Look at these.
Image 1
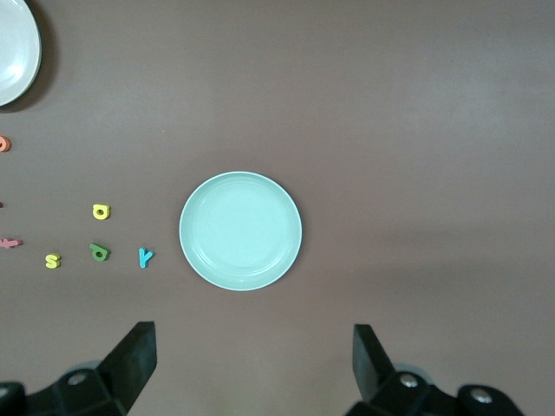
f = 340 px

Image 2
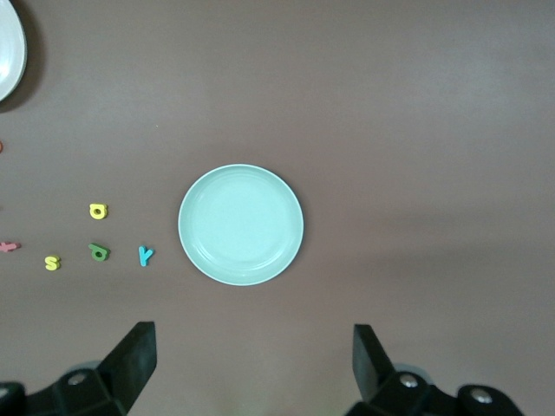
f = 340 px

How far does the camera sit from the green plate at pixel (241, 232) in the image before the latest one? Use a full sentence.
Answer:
Looking through the camera, the green plate at pixel (241, 232) in the image before the latest one is about 56.6 centimeters away.
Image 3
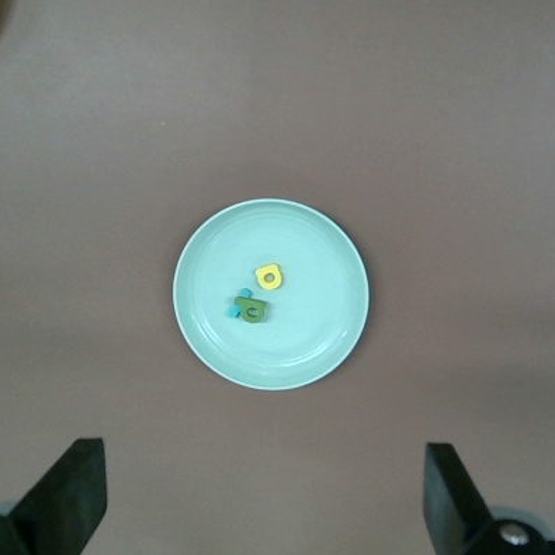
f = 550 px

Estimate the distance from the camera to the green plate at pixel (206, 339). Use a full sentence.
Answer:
The distance between the lens and the green plate at pixel (206, 339) is 57.6 centimeters.
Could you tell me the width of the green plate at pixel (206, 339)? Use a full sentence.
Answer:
The green plate at pixel (206, 339) is roughly 20.1 centimeters across.
